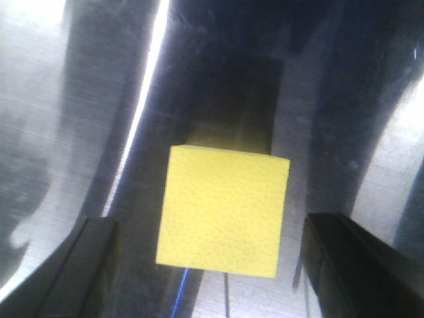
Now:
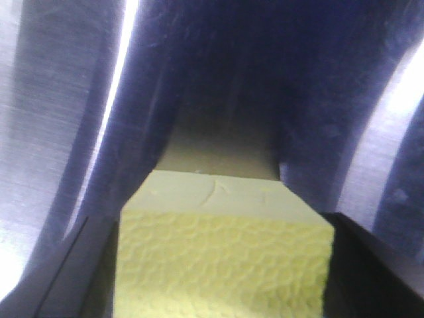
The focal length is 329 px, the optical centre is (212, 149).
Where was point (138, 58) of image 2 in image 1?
[172, 69]
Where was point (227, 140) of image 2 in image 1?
[230, 124]
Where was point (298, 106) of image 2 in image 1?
[279, 102]
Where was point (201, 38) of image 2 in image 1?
[214, 56]
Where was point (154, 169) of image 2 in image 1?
[180, 144]
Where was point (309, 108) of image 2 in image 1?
[287, 103]
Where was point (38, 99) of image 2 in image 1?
[107, 95]
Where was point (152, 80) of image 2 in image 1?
[180, 84]
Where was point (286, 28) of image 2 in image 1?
[271, 50]
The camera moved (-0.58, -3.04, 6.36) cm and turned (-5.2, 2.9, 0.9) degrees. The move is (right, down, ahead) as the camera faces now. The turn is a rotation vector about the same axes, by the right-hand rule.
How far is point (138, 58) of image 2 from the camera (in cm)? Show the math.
In image 1: (172, 69)
Lens distortion: small
Corrected for the turn = (172, 69) rotated by (5.2, -2.9, -0.9) degrees = (152, 37)
Shift in y = 37 - 58 = -21 px
Pixels from centre = 37 - 149 = -112 px
Depth = (focal length * move down - pixels from centre * move ahead) / shift = (329 * (-3.04) - (-112) * 6.36) / (-21) = (-1000.16 - (-712.32)) / (-21) = -287.84 / (-21) = 13.7 cm
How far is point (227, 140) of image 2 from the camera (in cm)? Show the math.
In image 1: (230, 124)
Lens distortion: small
Corrected for the turn = (230, 124) rotated by (5.2, -2.9, -0.9) degrees = (213, 94)
Shift in y = 94 - 140 = -46 px
Pixels from centre = 94 - 149 = -55 px
Depth = (focal length * move down - pixels from centre * move ahead) / shift = (329 * (-3.04) - (-55) * 6.36) / (-46) = (-1000.16 - (-349.8)) / (-46) = -650.36 / (-46) = 14.1 cm
